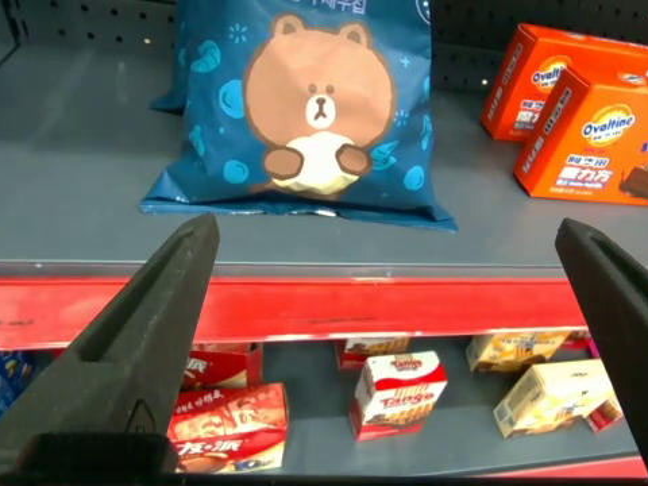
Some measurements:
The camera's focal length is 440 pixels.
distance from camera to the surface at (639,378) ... 8.3 cm
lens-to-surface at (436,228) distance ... 32.2 cm
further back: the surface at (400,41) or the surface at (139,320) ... the surface at (400,41)
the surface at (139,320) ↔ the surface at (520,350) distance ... 69.0 cm
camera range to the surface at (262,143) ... 26.4 cm
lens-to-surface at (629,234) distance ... 34.8 cm
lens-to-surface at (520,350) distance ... 66.7 cm
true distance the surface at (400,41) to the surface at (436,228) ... 13.2 cm
